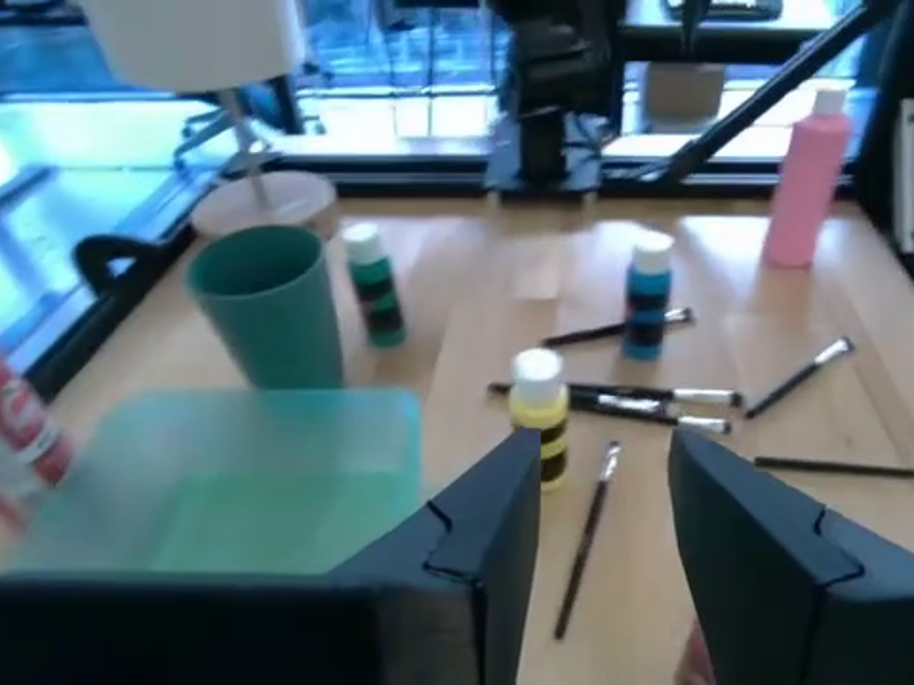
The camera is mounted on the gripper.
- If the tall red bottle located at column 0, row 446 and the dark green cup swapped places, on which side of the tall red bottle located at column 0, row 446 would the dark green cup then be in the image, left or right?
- left
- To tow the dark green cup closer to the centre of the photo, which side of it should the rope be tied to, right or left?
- right
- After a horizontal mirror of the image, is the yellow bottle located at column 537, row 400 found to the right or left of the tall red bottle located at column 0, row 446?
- left
